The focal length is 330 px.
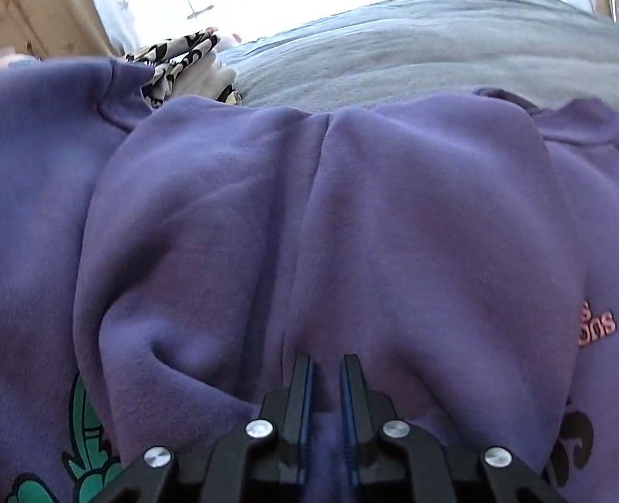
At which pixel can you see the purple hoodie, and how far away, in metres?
(380,241), 0.118 metres

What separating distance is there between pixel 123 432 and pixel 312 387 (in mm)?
69

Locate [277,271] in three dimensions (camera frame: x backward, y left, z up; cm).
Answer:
(-13.2, 1.3, -0.8)

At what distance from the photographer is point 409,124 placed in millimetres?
144

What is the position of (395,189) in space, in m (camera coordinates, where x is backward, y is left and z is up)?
(-0.122, -0.032, 0.024)

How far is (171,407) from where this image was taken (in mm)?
91

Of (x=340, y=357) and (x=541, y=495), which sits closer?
(x=541, y=495)

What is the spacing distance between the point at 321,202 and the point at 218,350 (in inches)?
2.75

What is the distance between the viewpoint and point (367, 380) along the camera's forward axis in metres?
0.103

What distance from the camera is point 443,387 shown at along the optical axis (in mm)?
92

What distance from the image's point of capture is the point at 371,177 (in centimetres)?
12.9

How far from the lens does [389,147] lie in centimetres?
13.1

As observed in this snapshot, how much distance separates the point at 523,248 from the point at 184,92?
411 mm

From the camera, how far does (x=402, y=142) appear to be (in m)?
0.130

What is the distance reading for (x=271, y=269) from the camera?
0.133 meters

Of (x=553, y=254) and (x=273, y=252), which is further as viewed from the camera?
(x=273, y=252)

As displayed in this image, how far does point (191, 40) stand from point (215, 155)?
34.9 cm
